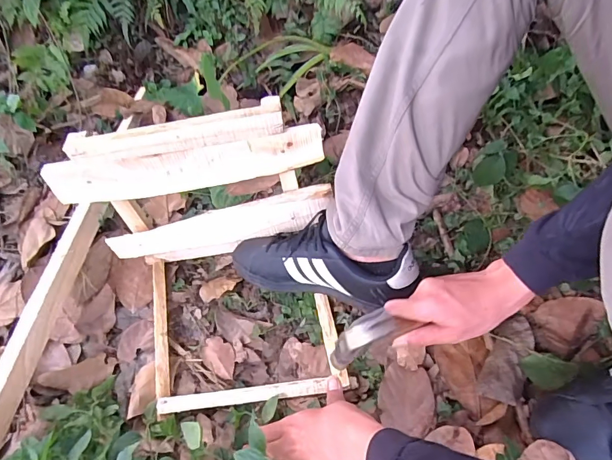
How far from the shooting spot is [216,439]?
1.691 ft

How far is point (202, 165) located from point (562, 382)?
20.07 inches

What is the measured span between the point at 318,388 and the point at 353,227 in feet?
0.718

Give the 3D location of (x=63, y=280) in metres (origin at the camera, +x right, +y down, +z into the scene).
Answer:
(-0.359, 0.074, 0.615)

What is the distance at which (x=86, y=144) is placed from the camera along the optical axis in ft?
1.623

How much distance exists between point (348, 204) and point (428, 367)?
236 millimetres

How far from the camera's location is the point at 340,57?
76.6 cm

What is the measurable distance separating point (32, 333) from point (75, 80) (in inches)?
25.26

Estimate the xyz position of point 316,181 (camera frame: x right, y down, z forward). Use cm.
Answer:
(1.8, -8.5, 73.1)

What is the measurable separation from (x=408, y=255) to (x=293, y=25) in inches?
22.16

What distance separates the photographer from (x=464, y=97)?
0.432 meters

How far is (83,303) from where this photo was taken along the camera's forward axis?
0.648 m

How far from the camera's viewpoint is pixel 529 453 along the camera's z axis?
0.423 m

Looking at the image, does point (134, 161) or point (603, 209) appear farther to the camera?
point (134, 161)

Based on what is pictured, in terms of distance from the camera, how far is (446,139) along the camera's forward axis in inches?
17.99

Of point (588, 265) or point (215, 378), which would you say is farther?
point (215, 378)

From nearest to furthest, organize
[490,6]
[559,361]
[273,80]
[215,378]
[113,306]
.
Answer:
[490,6], [559,361], [215,378], [113,306], [273,80]

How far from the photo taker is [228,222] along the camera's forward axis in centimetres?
61.4

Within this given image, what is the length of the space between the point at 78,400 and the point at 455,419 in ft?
1.579

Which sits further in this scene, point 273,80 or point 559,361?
point 273,80

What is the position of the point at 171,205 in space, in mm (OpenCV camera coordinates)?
(-238, -44, 736)

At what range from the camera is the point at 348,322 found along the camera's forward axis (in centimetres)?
57.5

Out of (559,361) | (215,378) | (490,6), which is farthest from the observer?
(215,378)
